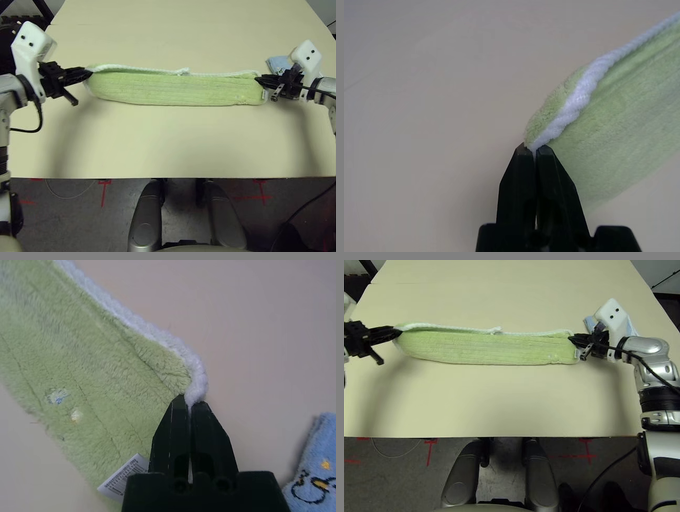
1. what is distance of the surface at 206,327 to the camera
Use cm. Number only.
21.4
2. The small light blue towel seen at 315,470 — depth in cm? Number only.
14.7
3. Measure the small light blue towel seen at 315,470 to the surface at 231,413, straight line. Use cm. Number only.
7.0
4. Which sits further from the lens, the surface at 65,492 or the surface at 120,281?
surface at 120,281
